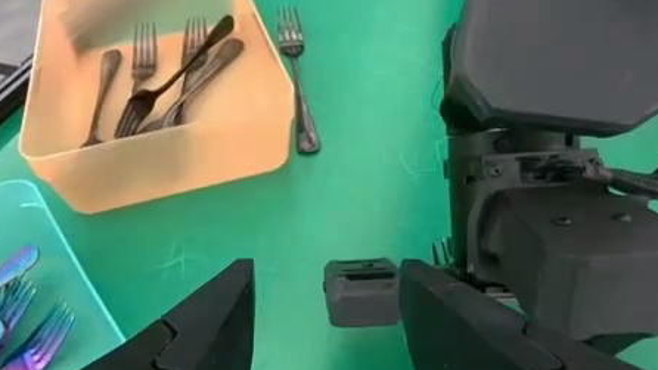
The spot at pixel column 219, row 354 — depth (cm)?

6.9

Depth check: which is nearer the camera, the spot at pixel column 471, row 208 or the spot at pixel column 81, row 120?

spot at pixel column 471, row 208

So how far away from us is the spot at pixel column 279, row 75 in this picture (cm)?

35.5

